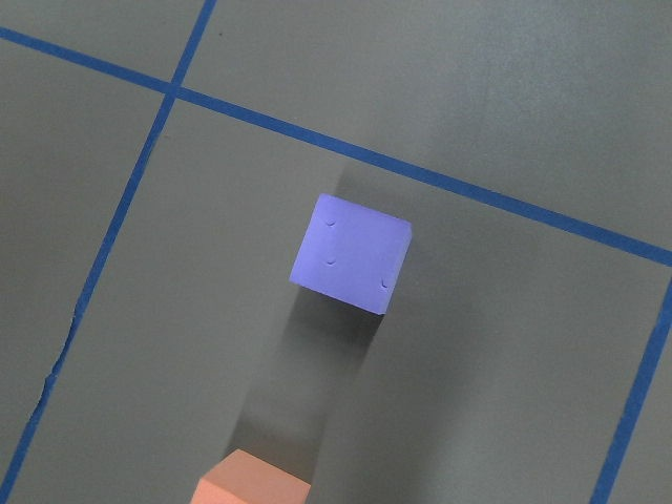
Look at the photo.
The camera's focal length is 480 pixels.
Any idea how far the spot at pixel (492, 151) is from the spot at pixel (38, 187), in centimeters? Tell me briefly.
Straight-line distance, the spot at pixel (492, 151) to the spot at pixel (38, 187): 37 centimeters.
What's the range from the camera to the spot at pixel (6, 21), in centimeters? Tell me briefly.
The spot at pixel (6, 21) has a depth from the camera of 44 centimeters.
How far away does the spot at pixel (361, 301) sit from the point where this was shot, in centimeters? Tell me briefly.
The camera is separated from the spot at pixel (361, 301) by 30 centimeters.
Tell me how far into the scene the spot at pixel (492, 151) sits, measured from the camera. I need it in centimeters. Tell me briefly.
The spot at pixel (492, 151) lies at roughly 35 centimeters from the camera.
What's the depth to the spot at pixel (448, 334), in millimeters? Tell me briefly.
From the viewpoint of this photo, the spot at pixel (448, 334) is 344 millimeters away.
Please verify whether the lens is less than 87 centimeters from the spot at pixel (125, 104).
Yes
